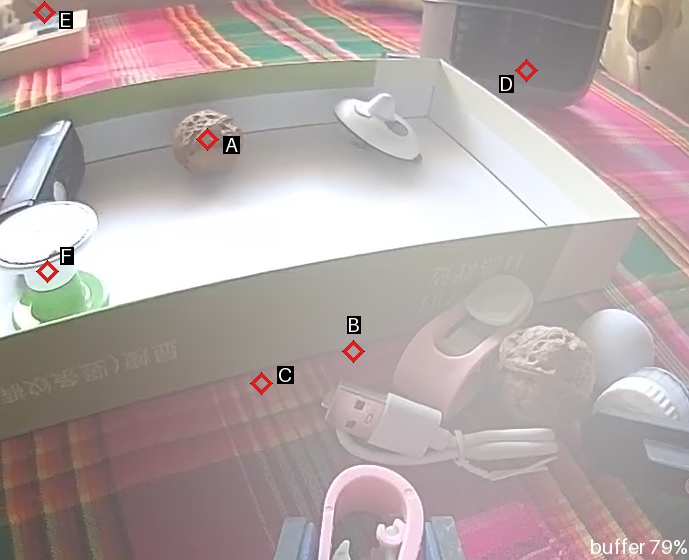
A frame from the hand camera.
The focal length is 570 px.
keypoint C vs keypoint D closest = Keypoint C.
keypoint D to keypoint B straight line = 0.242m.
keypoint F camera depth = 0.146m.
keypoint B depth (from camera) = 0.164m.
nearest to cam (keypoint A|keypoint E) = Keypoint A.
